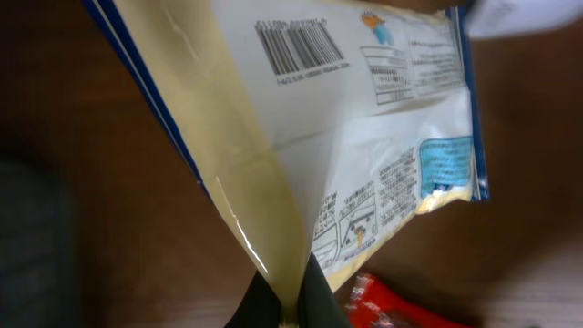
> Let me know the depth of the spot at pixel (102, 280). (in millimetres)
358
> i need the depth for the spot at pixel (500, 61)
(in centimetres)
27.9
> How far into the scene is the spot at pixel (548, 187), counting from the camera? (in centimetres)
27.6
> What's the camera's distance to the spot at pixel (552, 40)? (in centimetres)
27.1
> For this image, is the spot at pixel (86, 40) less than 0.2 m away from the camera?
No
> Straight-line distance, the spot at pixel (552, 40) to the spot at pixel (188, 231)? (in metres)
0.414
